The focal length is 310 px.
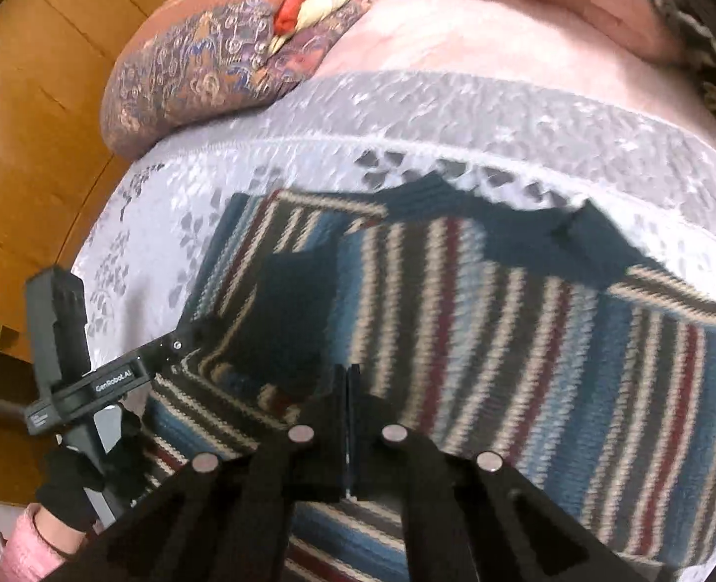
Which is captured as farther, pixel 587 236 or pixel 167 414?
pixel 167 414

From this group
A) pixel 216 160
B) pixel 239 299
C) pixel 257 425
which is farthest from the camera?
pixel 216 160

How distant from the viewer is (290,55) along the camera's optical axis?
0.363 meters

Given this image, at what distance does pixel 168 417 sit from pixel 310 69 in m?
0.507

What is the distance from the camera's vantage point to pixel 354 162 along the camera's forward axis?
27.2cm

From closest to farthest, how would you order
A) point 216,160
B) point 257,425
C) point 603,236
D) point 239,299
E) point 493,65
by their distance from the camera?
point 603,236 < point 257,425 < point 239,299 < point 493,65 < point 216,160

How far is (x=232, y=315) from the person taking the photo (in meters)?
0.231

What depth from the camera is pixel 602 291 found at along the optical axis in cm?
14.6

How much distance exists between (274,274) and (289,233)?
0.119ft

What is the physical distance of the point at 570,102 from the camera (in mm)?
220

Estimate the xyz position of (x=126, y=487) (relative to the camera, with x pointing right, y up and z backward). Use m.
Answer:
(-0.175, -0.150, -0.144)

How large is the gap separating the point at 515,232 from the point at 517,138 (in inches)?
4.47

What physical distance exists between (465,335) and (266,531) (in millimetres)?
147

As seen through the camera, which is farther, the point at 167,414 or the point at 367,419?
the point at 167,414

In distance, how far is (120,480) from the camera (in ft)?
0.468

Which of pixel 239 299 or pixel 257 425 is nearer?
pixel 257 425

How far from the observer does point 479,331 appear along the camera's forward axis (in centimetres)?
16.5

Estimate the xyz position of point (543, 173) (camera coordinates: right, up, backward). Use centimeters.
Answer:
(15.6, 9.8, -20.6)

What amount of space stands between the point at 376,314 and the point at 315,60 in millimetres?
447

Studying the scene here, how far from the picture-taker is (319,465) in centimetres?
7.0

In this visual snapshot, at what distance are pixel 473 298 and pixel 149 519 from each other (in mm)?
179

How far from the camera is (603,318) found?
0.454ft

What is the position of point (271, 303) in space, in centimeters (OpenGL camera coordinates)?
(-6.4, -0.9, -21.8)
